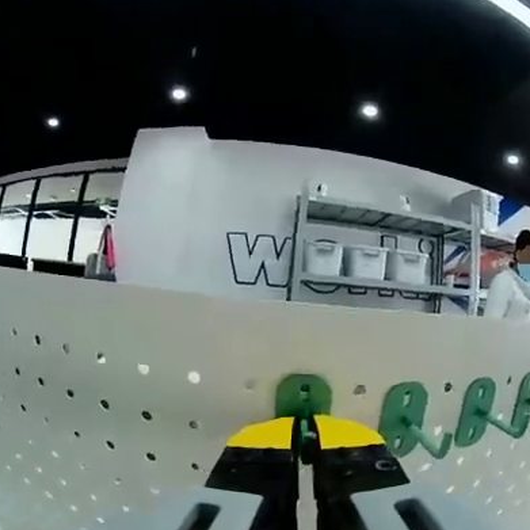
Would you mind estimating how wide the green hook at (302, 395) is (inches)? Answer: 1.0 inches wide.
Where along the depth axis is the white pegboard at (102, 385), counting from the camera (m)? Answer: Looks like 0.115 meters.
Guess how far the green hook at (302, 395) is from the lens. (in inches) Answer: Somewhere near 4.8 inches.
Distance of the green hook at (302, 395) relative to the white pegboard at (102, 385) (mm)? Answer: Roughly 103 millimeters in a straight line.
